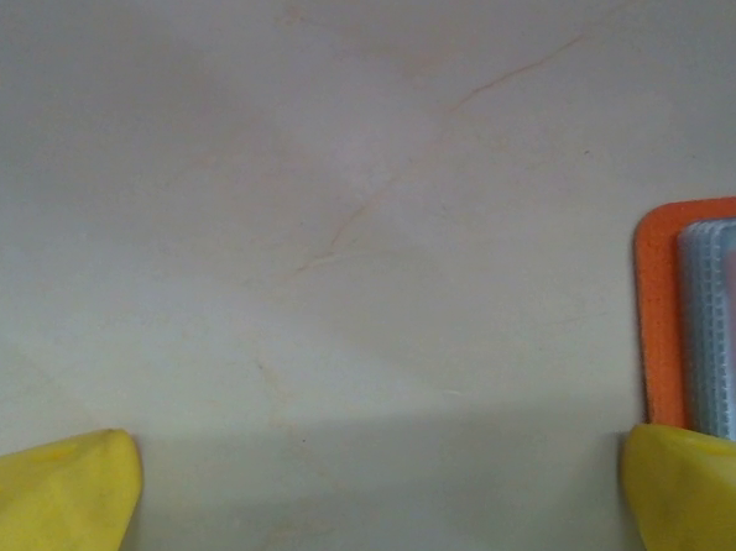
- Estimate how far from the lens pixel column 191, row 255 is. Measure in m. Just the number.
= 0.092
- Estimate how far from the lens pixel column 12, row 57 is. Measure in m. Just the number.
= 0.090
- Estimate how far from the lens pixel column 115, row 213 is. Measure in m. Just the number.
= 0.091
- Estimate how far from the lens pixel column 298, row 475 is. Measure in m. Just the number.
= 0.093
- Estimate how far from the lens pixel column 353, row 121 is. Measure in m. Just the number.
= 0.091
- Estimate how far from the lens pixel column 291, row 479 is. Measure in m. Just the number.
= 0.093
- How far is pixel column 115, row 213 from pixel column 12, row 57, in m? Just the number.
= 0.035
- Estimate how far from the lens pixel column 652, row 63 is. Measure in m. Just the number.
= 0.091
